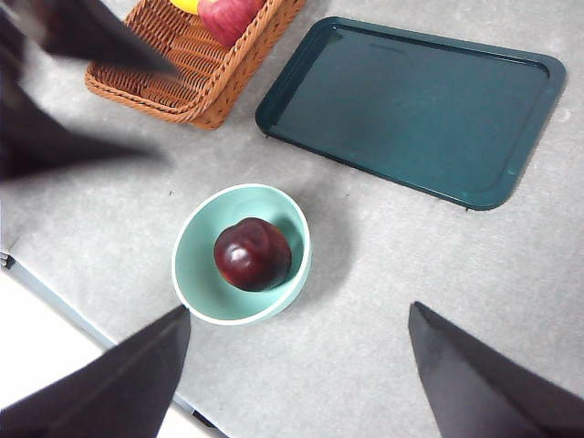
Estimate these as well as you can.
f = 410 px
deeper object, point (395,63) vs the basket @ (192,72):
basket @ (192,72)
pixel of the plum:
(253,255)
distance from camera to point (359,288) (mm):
344
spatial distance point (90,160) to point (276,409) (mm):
231
